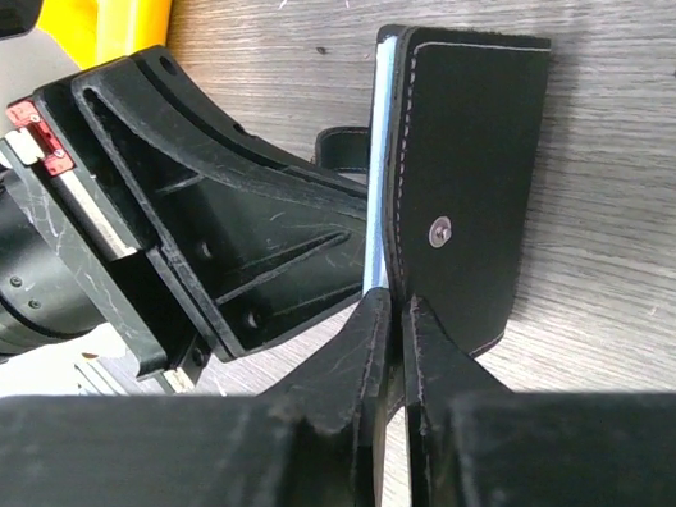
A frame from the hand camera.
**Question:** Panning which way, left or right, would bring the black card holder at (470, 74) through the centre of the view before it exits?
A. left B. right
**Answer:** B

**Question:** Facing the lens head-on, would the black card holder at (470, 74) be off to your left or right?
A. left B. right
**Answer:** A

